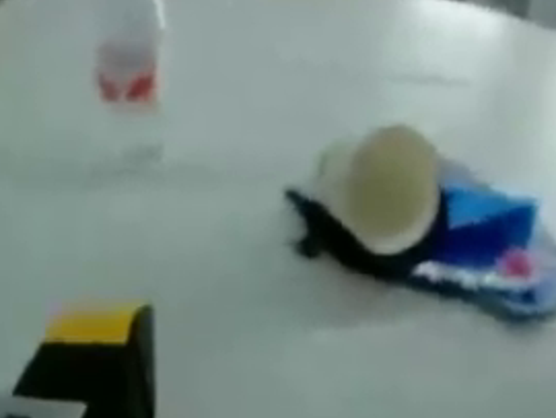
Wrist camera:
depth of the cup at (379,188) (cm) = 25.3
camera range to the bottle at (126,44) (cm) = 27.6
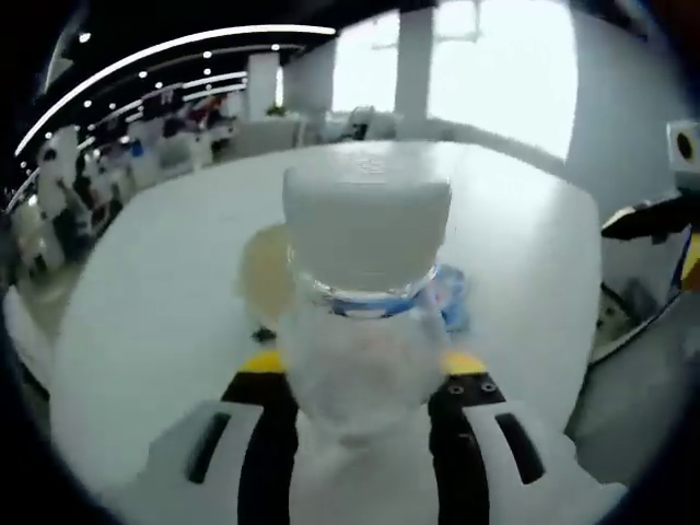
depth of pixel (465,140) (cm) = 213.6
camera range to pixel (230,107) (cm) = 403.5
